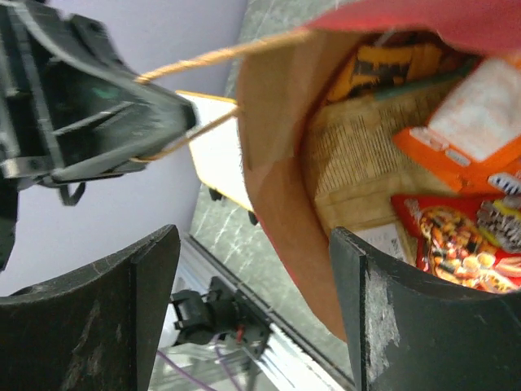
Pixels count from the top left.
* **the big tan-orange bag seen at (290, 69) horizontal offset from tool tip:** Right 1.8 centimeters.
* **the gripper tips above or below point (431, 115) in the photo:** Below.
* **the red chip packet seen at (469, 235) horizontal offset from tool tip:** Right 15.6 centimeters.
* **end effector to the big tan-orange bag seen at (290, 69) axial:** 11.2 centimeters.
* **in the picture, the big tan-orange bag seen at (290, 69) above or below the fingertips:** Above.
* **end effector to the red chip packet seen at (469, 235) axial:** 4.6 centimeters.
